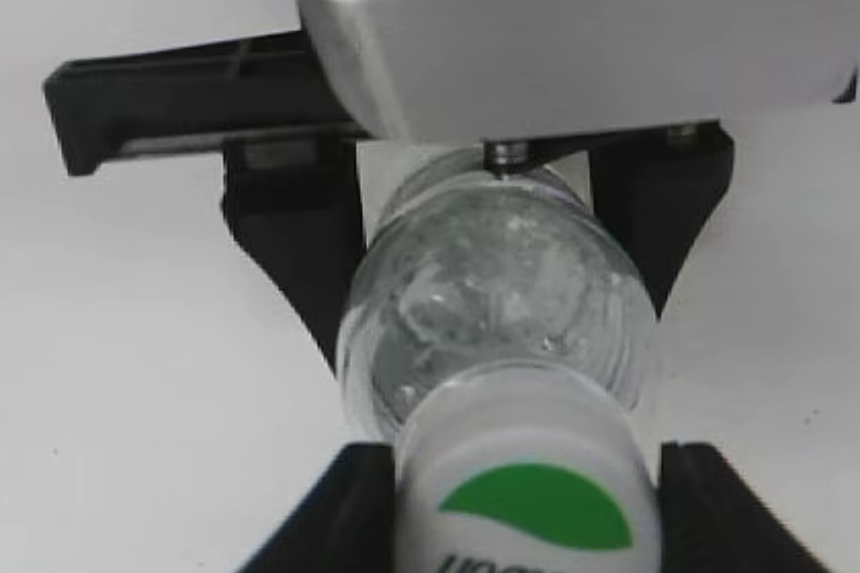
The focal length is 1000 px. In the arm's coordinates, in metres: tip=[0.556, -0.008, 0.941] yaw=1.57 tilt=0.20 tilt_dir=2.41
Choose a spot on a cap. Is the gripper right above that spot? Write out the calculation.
Cap: pixel (525, 553)
Going straight down, the gripper lands at: (530, 522)
Error right in the image ~ -0.002 m
Error up in the image ~ 0.002 m
Image right, in the arm's axes = (cos(yaw), sin(yaw)) = (cos(1.57), sin(1.57)) = (0.001, 1.000)
Image up, in the arm's axes = (-sin(yaw), cos(yaw)) = (-1.000, 0.001)
Move = error right * image right + error up * image up = -0.002 * (0.001, 1.000) + 0.002 * (-1.000, 0.001) = (-0.002, -0.002) m
Goal = tip + move = (0.556, -0.008) + (-0.002, -0.002) = (0.554, -0.010) m
Length of the move = sqrt((-0.002)**2 + (-0.002)**2) = 0.003 m
Lined up (within 0.02 m)? 0.003 < 0.02, so yes
